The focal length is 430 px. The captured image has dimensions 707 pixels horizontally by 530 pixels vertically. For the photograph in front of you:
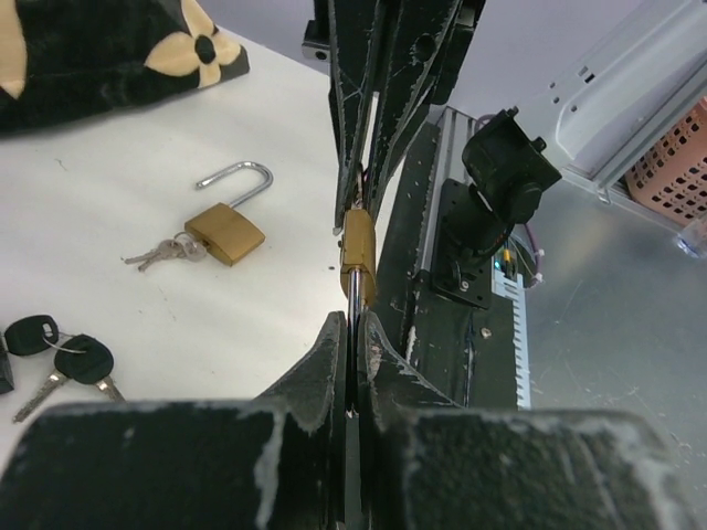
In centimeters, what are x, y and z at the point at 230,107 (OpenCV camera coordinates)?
(-15.8, -19.1, 52.3)

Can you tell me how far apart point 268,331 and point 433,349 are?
0.153 metres

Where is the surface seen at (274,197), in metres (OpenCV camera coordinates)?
(-0.090, -0.071, 0.455)

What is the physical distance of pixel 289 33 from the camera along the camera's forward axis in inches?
26.98

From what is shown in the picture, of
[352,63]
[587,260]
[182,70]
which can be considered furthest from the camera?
[587,260]

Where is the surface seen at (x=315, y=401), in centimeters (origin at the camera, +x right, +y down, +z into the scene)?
(-0.8, 2.4, 7.4)

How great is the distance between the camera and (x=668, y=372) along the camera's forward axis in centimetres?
49.6

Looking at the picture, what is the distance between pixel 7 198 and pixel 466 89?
0.628 m

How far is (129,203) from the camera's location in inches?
15.18

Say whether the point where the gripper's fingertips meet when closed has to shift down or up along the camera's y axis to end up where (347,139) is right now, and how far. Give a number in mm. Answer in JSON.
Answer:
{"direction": "up", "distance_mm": 70}

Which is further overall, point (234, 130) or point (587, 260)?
point (587, 260)

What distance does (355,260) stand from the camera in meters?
0.151

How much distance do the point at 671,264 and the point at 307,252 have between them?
1.888 ft

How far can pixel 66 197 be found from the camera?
0.367m

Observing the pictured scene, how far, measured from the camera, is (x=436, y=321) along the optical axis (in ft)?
1.390

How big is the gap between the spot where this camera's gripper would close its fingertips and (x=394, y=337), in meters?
0.267

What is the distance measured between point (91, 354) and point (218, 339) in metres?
0.086

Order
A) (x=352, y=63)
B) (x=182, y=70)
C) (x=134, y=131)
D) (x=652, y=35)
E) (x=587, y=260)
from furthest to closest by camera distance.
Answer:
(x=587, y=260), (x=182, y=70), (x=134, y=131), (x=652, y=35), (x=352, y=63)

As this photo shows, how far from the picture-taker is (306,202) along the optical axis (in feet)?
1.530

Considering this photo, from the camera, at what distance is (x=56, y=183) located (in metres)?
0.372

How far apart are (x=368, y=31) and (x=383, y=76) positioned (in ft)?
0.056

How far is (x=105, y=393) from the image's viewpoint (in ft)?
0.934

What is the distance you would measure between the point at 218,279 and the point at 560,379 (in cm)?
34.6

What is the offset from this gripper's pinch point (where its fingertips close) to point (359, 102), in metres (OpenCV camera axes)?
(0.002, -0.083, 0.020)

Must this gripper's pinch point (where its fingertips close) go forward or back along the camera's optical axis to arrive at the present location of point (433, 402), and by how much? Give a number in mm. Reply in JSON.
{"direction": "back", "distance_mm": 76}

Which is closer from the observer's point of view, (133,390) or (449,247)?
(133,390)
